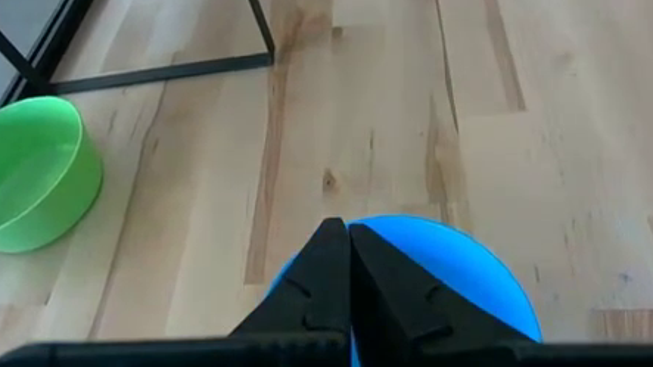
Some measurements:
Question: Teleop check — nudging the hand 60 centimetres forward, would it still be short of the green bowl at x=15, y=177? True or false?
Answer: false

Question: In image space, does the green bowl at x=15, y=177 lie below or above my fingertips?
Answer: above

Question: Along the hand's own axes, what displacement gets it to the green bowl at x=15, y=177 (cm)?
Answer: left 24 centimetres, then down 9 centimetres, then forward 25 centimetres

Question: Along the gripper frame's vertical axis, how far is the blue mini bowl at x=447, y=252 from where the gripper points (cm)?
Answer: down 6 centimetres

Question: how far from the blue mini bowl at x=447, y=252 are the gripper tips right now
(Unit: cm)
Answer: 12 centimetres

